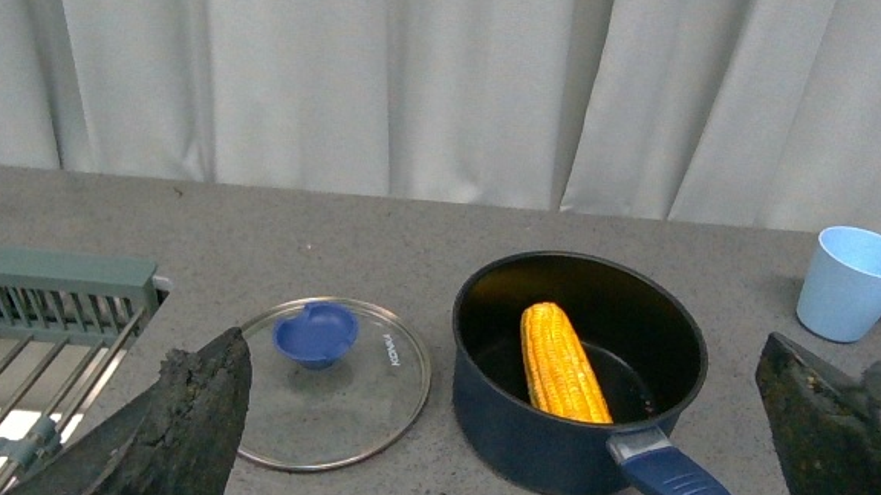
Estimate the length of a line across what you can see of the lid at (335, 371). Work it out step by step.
Actual span ≈ 12.4 cm
Opposite edges: (333, 467), (337, 298)
Span in the image = √((337 − 333)² + (467 − 298)²) = 169 px
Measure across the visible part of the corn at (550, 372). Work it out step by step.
Actual span ≈ 4.3 cm
Opposite edges: (528, 381), (586, 358)
Span in the image = √((586 − 528)² + (381 − 358)²) = 62 px
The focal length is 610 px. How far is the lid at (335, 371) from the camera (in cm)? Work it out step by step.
Distance from the camera = focal length × actual span / span in the image = 610 × 12.4 / 169 = 44.8 cm
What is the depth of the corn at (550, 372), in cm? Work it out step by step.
Distance from the camera = focal length × actual span / span in the image = 610 × 4.3 / 62 = 42.3 cm
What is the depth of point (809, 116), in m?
0.648
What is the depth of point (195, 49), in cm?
65.1
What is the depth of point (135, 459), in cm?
6.9
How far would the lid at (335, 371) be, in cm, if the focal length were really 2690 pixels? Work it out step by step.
Distance from the camera = focal length × actual span / span in the image = 2690 × 12.4 / 169 = 197.4 cm
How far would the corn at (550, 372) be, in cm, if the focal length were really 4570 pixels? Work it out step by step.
Distance from the camera = focal length × actual span / span in the image = 4570 × 4.3 / 62 = 317.0 cm
